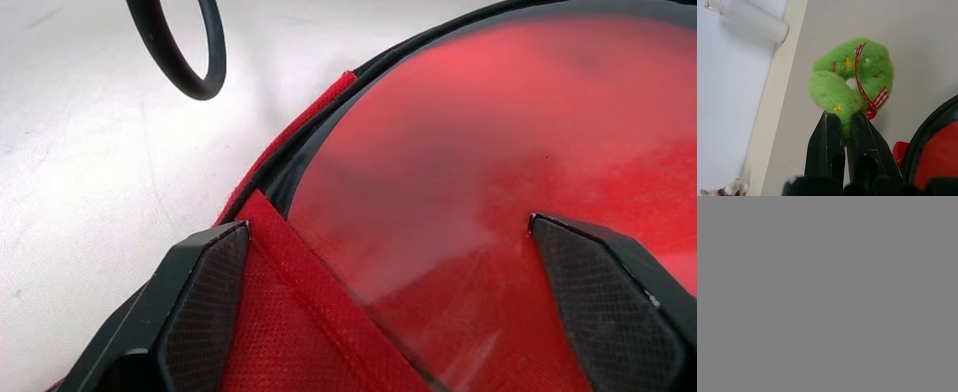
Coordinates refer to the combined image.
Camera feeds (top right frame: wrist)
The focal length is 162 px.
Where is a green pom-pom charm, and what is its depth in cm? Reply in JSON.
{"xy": [836, 85], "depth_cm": 8.6}
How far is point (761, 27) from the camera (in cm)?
53.3
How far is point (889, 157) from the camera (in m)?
0.063
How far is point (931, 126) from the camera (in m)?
0.123
